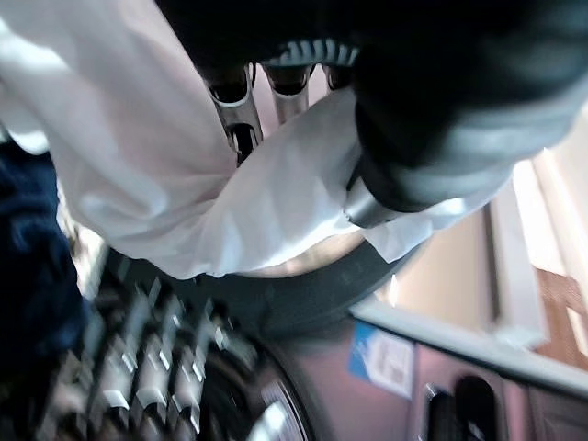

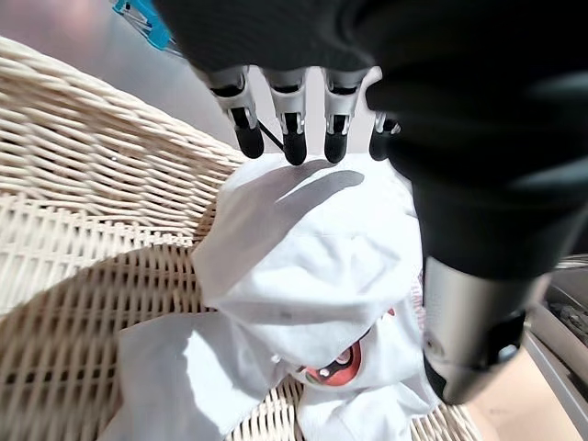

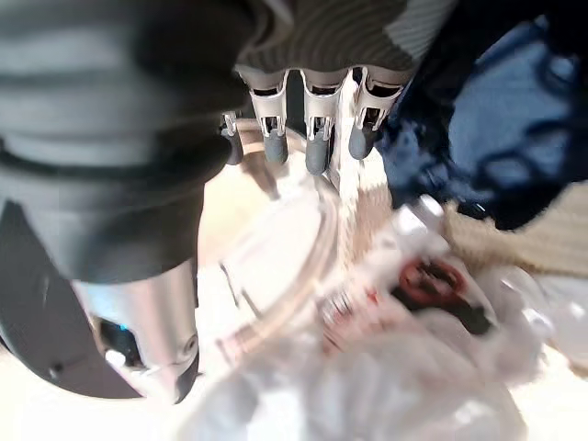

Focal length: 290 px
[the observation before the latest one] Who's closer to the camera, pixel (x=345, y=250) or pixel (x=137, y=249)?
Pixel (x=345, y=250)
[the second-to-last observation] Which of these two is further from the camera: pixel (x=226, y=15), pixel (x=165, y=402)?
Pixel (x=165, y=402)
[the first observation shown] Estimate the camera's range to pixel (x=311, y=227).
10.2 centimetres
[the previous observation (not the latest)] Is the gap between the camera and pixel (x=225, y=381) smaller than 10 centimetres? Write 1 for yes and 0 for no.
0
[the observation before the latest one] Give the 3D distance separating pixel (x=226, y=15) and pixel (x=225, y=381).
17.9 centimetres
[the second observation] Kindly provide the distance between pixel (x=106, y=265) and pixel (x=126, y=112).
9.3 centimetres
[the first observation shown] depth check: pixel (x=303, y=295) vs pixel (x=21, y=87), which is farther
Pixel (x=303, y=295)
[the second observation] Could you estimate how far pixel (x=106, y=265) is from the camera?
17.9 centimetres
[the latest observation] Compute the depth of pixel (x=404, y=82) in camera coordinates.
9.9 centimetres
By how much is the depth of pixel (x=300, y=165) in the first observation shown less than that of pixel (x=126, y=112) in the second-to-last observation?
7.1 centimetres
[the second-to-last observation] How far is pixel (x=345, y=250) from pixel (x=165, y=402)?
12.1 centimetres
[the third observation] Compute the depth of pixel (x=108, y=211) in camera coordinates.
5.2 centimetres
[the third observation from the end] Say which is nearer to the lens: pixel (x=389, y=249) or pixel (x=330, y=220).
Pixel (x=330, y=220)
